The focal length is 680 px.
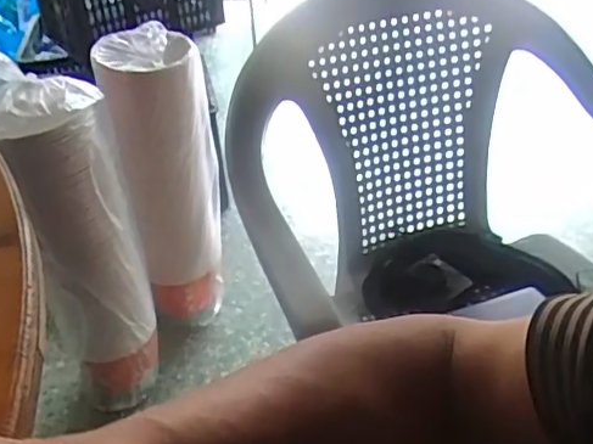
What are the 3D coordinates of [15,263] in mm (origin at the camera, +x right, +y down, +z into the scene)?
(-186, 27, 455)

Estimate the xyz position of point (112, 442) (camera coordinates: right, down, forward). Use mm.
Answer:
(-64, 76, 240)

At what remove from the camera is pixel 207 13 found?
1.767 m

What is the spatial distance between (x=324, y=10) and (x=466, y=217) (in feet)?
1.321

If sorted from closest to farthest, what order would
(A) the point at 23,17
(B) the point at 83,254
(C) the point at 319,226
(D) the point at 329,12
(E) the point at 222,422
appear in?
(E) the point at 222,422 < (D) the point at 329,12 < (B) the point at 83,254 < (C) the point at 319,226 < (A) the point at 23,17

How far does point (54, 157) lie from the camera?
3.101 feet

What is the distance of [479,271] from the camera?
955 mm

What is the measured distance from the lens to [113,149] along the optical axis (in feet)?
3.503

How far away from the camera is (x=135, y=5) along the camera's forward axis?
165.6cm

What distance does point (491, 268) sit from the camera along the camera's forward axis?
958mm

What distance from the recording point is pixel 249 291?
4.901 ft

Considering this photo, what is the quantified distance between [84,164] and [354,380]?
756mm

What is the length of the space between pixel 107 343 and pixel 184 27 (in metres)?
0.939

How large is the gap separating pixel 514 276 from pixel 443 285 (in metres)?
0.101

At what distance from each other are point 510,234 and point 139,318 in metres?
1.063

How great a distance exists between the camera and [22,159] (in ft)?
3.037

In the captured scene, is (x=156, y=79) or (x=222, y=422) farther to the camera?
(x=156, y=79)

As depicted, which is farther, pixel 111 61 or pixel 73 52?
pixel 73 52

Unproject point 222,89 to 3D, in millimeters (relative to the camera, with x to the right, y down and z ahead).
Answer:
(-222, -397, 2036)

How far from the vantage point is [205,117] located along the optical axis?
122.4cm

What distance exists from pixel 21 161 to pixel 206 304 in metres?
0.590

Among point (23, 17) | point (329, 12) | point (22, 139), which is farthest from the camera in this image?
point (23, 17)

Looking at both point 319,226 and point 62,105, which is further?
point 319,226
